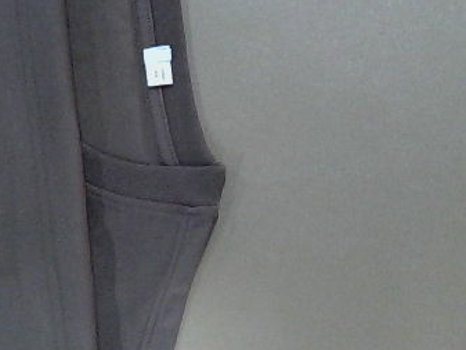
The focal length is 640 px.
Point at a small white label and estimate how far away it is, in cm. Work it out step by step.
Location: (155, 57)
Edges: (156, 46), (158, 86)
Apparent span = √((158 - 156)² + (86 - 46)²) = 40 px
Real span ≈ 1.9 cm
Distance = focal length × real span / apparent span = 640 × 1.9 / 40 = 30.4 cm
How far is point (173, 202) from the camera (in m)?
0.29
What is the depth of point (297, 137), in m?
0.29
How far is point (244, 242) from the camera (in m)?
0.29
